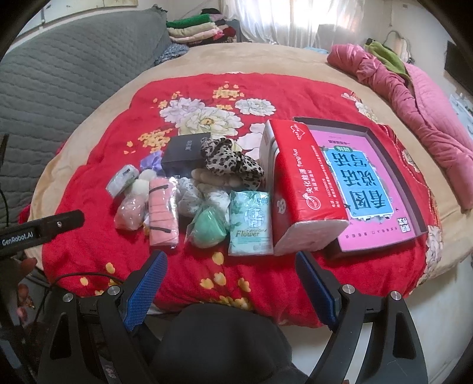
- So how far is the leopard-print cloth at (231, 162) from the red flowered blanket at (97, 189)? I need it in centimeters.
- 29.4cm
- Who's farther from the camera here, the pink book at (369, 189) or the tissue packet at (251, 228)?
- the pink book
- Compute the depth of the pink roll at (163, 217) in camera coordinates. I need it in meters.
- 0.225m
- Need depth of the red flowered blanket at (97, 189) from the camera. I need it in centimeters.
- 30.1cm
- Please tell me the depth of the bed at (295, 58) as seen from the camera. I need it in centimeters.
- 86.7cm
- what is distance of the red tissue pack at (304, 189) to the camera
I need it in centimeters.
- 18.1cm
